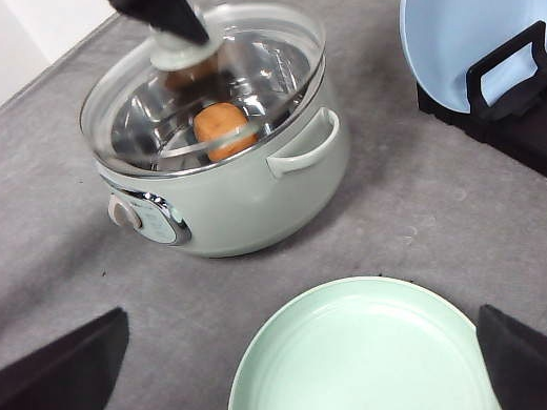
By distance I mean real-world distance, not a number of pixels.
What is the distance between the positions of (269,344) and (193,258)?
0.153 meters

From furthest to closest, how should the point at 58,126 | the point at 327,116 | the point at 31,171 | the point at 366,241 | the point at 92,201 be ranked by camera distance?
the point at 58,126
the point at 31,171
the point at 92,201
the point at 366,241
the point at 327,116

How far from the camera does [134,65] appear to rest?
0.523 metres

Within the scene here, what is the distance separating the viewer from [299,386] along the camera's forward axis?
37.1cm

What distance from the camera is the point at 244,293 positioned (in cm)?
45.6

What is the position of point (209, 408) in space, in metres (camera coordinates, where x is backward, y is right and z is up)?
(-0.393, -0.052, -0.166)

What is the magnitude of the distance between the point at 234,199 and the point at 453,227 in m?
0.204

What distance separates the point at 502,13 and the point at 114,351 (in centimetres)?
52.8

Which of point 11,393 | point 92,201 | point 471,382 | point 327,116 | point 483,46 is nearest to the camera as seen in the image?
point 11,393

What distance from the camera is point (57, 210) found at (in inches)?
24.66

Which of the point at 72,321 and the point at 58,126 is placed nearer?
the point at 72,321

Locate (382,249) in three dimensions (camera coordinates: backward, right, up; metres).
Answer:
(-0.441, 0.102, -0.042)

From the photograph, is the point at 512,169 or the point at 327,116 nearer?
the point at 327,116

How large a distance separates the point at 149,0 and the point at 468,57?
32.2 cm

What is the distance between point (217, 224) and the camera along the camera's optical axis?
42.3cm

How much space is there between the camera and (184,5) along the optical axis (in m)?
0.403

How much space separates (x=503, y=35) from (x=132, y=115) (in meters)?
0.404

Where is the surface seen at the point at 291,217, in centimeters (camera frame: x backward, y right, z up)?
(-43.8, 1.7, -1.1)

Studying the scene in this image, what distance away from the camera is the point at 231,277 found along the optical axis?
47.3cm

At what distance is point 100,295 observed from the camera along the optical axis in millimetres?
509

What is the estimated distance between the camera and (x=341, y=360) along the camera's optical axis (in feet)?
1.230

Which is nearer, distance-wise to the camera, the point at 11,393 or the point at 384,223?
the point at 11,393

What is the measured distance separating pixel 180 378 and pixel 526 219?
1.106 feet
